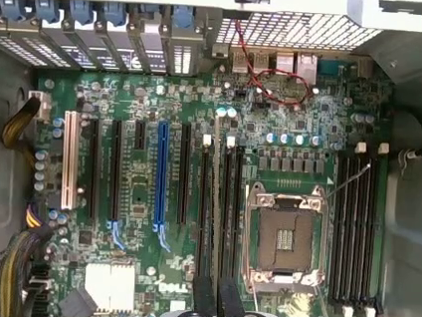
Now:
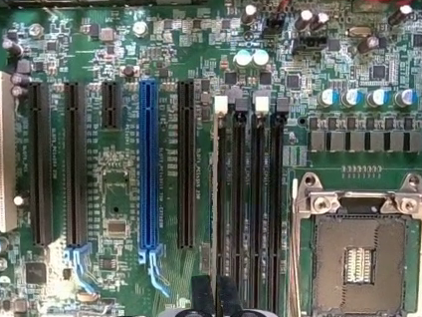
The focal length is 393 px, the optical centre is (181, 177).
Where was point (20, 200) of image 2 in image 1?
[81, 190]
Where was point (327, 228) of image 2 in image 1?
[267, 216]
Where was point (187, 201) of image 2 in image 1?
[184, 196]
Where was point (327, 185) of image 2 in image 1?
[268, 190]
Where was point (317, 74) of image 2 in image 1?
[265, 123]
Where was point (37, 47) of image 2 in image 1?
[95, 96]
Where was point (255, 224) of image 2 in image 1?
[224, 212]
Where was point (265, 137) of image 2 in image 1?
[232, 159]
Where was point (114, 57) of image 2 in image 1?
[143, 105]
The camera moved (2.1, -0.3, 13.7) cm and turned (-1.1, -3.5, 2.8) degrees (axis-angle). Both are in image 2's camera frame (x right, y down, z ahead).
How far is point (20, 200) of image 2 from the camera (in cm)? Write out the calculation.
In image 1: (81, 190)
Lens distortion: small
Without the rotation = (81, 190) rotated by (1.1, 3.5, -2.8) degrees = (107, 187)
Shift in x = 107 - 20 = 87 px
Pixels from centre = 107 - 181 = -74 px
Depth = (focal length * move right - pixels from centre * move ahead) / shift = (393 * 2.1 - (-74) * 13.7) / 87 = (825.3 - (-1013.8)) / 87 = 1839.1 / 87 = 21.1 cm
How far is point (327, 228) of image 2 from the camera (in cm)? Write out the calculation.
In image 1: (267, 216)
Lens distortion: small
Without the rotation = (267, 216) rotated by (1.1, 3.5, -2.8) degrees = (294, 204)
Shift in x = 294 - 327 = -33 px
Pixels from centre = 294 - 181 = 113 px
Depth = (focal length * move right - pixels from centre * move ahead) / shift = (393 * 2.1 - 113 * 13.7) / (-33) = (825.3 - 1548.1) / (-33) = -722.8 / (-33) = 21.9 cm
